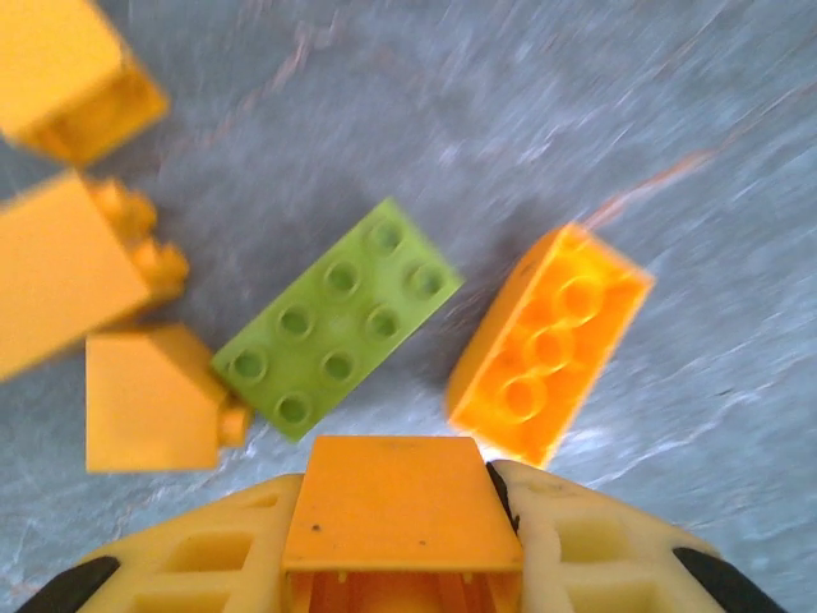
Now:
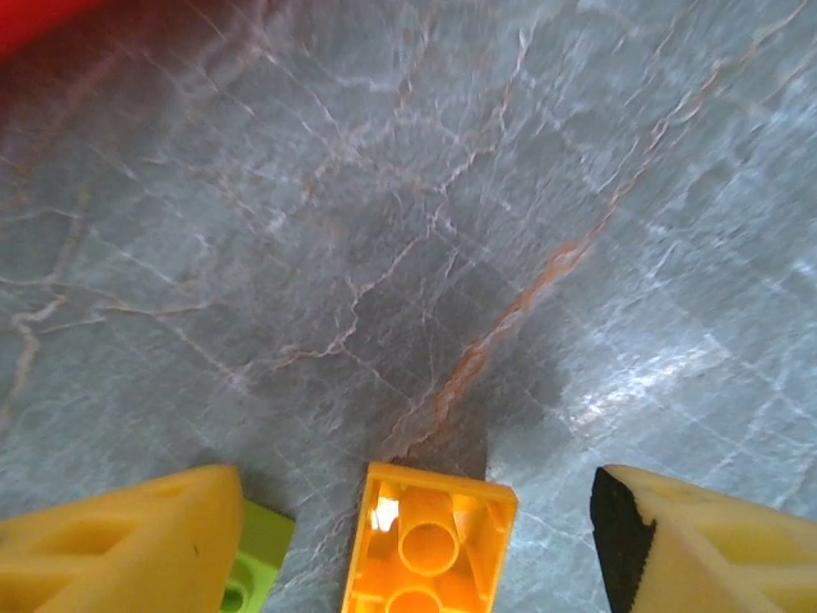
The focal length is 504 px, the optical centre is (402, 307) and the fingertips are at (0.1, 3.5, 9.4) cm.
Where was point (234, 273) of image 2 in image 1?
[478, 73]
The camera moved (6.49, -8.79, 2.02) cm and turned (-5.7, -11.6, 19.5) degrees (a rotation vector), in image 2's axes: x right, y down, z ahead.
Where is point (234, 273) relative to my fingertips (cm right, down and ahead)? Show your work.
In image 1: (478, 73)
Lens distortion: small
With the camera's turn undone = (478, 73) rotated by (5.7, 11.6, -19.5) degrees = (491, -32)
Shift in y = -32 - 273 = -305 px
Pixels from centre = -32 - 307 = -339 px
Depth = (focal length · move down - pixels from centre · move ahead) / shift = (504 · (-8.79) - (-339) · 2.02) / (-305) = (-4430.16 - (-684.78)) / (-305) = -3745.38 / (-305) = 12.3 cm
Right of the camera = (x - centre x) · depth / focal length = (234 - 402) · 12.3 / 504 = -4.1 cm
Down from the camera = (y - centre y) · depth / focal length = (273 - 307) · 12.3 / 504 = -0.8 cm
From the fingertips = (right, down, depth) - fingertips = (-4.1, -0.8, 12.3) - (0.1, 3.5, 9.4) = (-4.2, -4.3, 2.9) cm
Between the fingers? no
